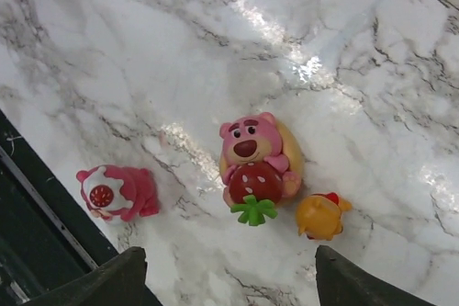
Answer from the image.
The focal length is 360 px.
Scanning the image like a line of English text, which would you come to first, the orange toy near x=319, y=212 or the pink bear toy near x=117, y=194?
The pink bear toy
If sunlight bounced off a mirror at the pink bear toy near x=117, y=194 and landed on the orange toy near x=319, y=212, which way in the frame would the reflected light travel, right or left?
Right
